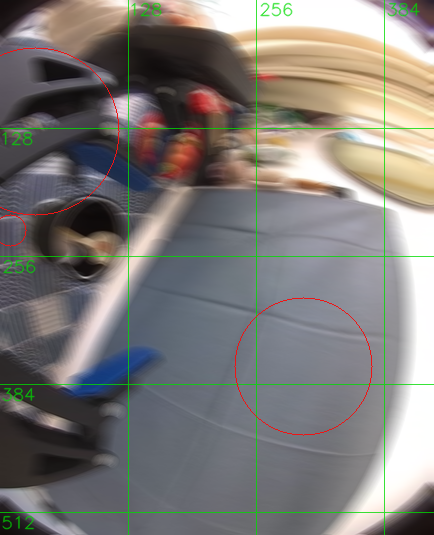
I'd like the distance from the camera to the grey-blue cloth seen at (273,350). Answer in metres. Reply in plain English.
The grey-blue cloth seen at (273,350) sits about 0.304 metres away.
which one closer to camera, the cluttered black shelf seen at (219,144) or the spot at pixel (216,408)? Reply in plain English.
Closer: the spot at pixel (216,408)
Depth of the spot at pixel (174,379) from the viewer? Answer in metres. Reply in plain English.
It's roughly 0.313 metres from the lens.
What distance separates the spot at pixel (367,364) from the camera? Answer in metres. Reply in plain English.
Roughly 0.236 metres from the viewpoint.
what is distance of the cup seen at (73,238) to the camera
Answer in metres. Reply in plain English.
Looks like 0.240 metres.
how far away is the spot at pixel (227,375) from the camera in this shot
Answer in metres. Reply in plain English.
The camera is 0.299 metres from the spot at pixel (227,375).
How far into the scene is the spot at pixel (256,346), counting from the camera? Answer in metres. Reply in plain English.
I'd estimate 0.316 metres.
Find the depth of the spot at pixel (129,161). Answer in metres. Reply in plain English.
It's 0.081 metres away.
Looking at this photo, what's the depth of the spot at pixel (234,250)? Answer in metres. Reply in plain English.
Somewhere near 0.453 metres.
